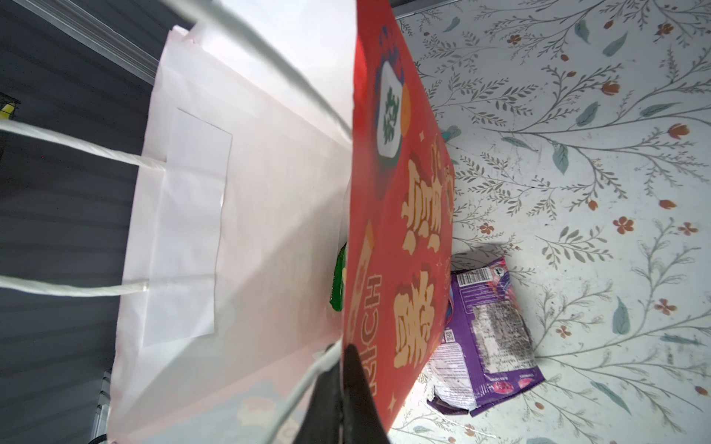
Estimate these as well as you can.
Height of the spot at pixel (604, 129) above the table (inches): 0.0
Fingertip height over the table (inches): 10.7
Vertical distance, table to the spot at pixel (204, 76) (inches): 11.1
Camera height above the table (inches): 14.4
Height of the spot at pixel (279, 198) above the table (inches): 7.9
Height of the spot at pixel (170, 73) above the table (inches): 11.6
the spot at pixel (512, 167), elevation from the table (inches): 0.0
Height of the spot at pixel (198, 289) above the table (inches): 10.0
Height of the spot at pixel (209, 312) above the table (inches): 9.7
